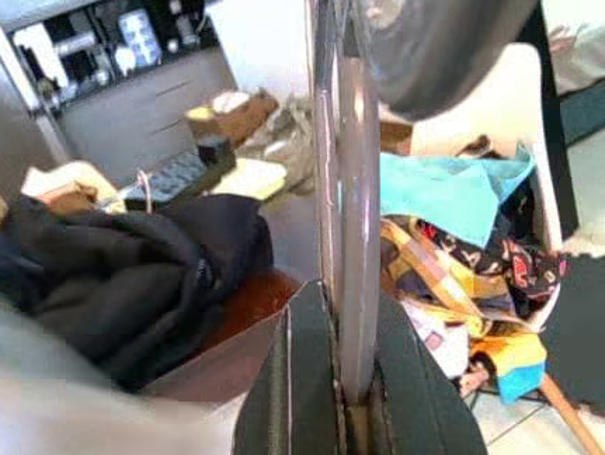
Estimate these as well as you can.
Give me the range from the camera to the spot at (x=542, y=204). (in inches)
The depth of the spot at (x=542, y=204) is 33.2 in.
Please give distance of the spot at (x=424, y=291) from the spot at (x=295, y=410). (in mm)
Measured point to point, the spot at (x=424, y=291) and the spot at (x=295, y=410) are 673 mm apart.
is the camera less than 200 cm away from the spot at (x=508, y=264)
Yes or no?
yes
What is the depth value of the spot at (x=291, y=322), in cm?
In this image, the depth of the spot at (x=291, y=322) is roughly 8.4 cm.
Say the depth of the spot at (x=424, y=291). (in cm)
Along the camera's viewing axis, the spot at (x=424, y=291) is 72.2 cm out.
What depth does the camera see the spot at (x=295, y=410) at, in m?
In camera coordinates, the spot at (x=295, y=410) has a depth of 0.070 m.
